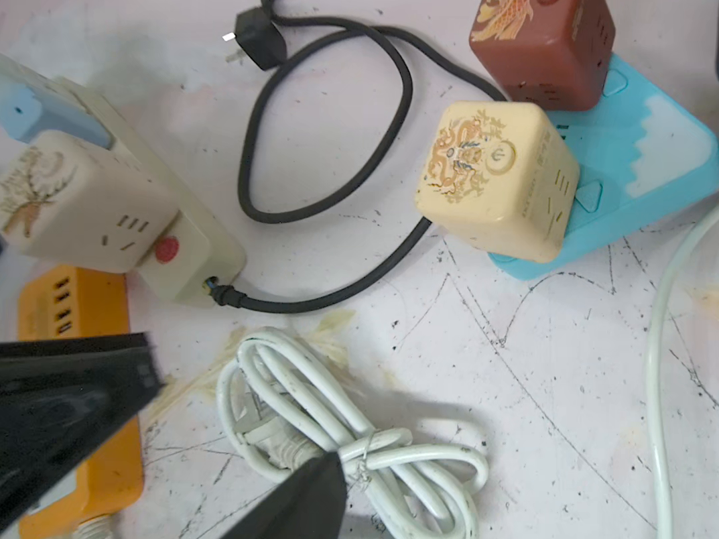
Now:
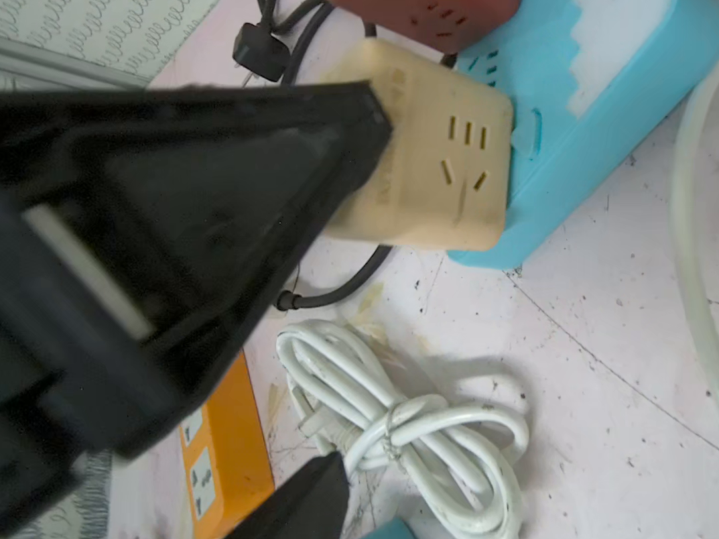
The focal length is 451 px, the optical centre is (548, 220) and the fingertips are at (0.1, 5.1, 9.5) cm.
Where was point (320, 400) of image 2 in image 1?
[275, 410]
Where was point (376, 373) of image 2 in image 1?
[343, 397]
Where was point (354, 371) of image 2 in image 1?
[328, 392]
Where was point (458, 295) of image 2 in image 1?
[437, 345]
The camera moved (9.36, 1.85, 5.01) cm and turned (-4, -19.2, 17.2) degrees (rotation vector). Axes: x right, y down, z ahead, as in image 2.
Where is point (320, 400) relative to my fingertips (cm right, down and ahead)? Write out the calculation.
In image 1: (275, 410)
Lens distortion: small
Without the rotation = (275, 410) rotated by (4, 19.2, -17.2) degrees = (507, 397)
Disparity in x = 507 - 320 = 187 px
Pixels from centre = 507 - 548 = -41 px
Depth = (focal length · move right - pixels from centre · move ahead) / disparity = (451 · 9.36 - (-41) · 5.01) / 187 = (4221.36 - (-205.41)) / 187 = 4426.77 / 187 = 23.7 cm
Right of the camera ≈ -12.0 cm
Down from the camera ≈ 8.8 cm
From the fingertips = (right, down, depth) - fingertips = (-12.0, 8.8, 23.7) - (0.1, 5.1, 9.5) = (-12.1, 3.7, 14.2) cm
Between the fingers? no
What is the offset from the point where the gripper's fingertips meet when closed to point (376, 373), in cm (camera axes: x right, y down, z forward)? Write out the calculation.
In image 1: (343, 397)
Lens distortion: small
Without the rotation = (343, 397) rotated by (4, 19.2, -17.2) degrees = (557, 377)
Disparity in x = 557 - 376 = 181 px
Pixels from centre = 557 - 548 = 9 px
Depth = (focal length · move right - pixels from centre · move ahead) / disparity = (451 · 9.36 - 9 · 5.01) / 181 = (4221.36 - 45.09) / 181 = 4176.27 / 181 = 23.1 cm
Right of the camera ≈ -8.8 cm
Down from the camera ≈ 7.3 cm
From the fingertips = (right, down, depth) - fingertips = (-8.8, 7.3, 23.1) - (0.1, 5.1, 9.5) = (-8.9, 2.2, 13.6) cm
Between the fingers? no
